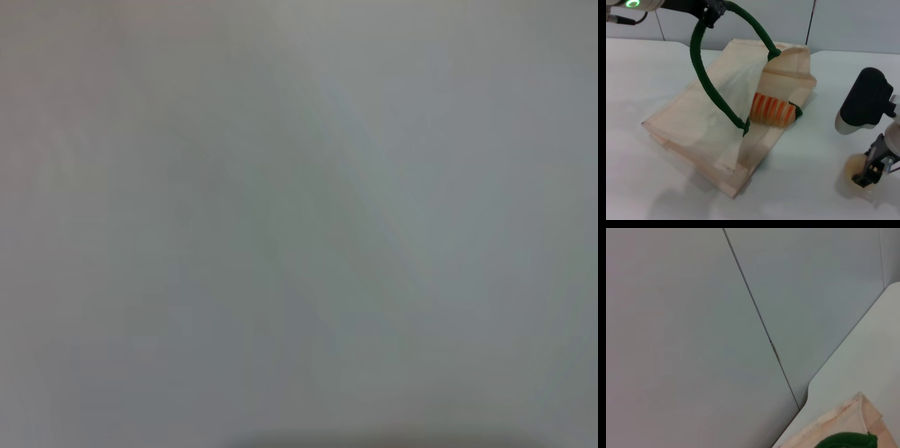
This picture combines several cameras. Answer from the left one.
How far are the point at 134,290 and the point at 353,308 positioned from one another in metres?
0.057

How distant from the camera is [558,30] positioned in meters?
0.233

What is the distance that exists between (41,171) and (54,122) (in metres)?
0.013

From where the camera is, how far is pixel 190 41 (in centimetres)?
21.5

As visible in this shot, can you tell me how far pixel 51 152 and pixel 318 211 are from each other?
0.231ft

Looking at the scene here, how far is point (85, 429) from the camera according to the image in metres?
0.200

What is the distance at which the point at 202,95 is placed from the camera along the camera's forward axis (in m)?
0.214

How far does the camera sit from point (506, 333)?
0.220 m

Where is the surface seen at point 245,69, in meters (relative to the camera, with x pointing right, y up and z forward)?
(-0.014, 0.041, 0.217)

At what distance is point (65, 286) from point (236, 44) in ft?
0.255

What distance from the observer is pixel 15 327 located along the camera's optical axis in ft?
0.656

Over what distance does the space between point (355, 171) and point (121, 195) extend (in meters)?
0.062

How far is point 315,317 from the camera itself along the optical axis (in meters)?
0.211

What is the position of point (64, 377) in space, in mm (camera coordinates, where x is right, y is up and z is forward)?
(-58, -38, 200)

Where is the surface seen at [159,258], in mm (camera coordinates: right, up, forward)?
(-36, -9, 206)

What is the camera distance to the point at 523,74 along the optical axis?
0.754 feet

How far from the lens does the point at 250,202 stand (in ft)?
0.696

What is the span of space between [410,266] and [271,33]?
73mm
